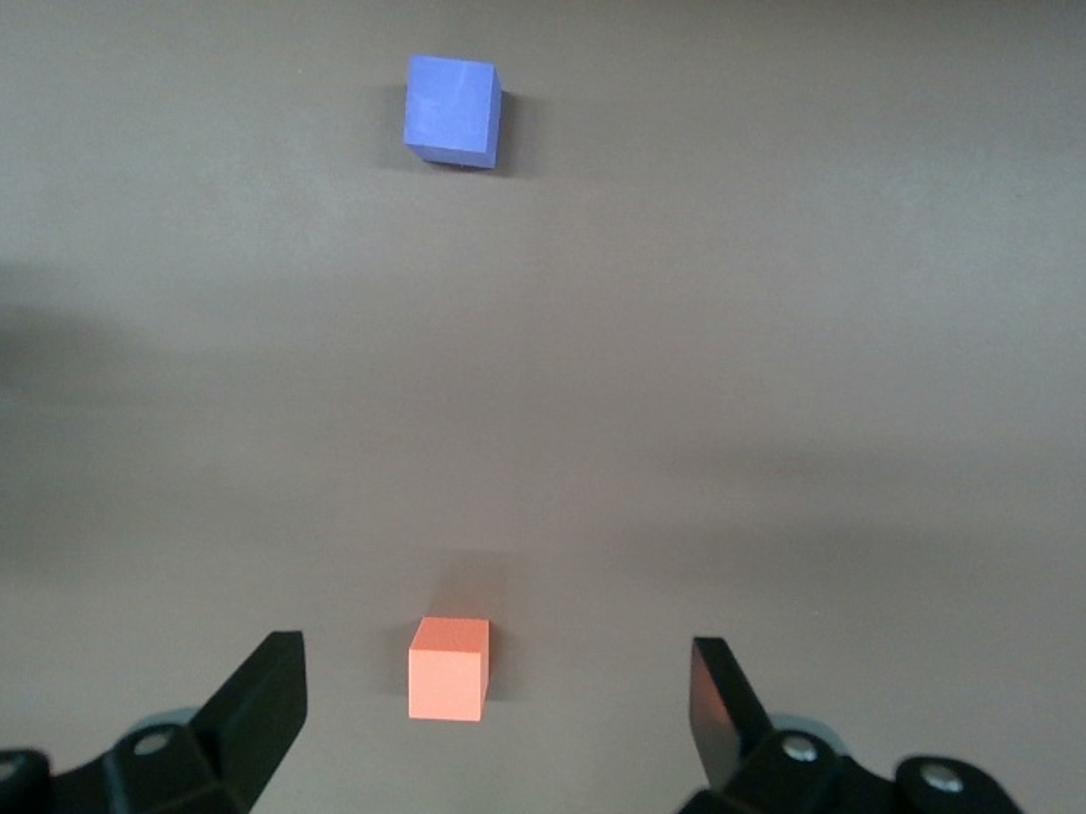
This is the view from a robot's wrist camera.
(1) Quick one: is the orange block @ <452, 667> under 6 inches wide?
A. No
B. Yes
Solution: B
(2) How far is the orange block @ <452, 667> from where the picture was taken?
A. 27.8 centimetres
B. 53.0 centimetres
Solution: B
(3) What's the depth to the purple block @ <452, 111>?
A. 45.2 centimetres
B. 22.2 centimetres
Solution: A
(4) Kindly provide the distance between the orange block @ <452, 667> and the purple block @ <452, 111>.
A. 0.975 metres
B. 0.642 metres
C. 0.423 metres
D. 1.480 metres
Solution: C
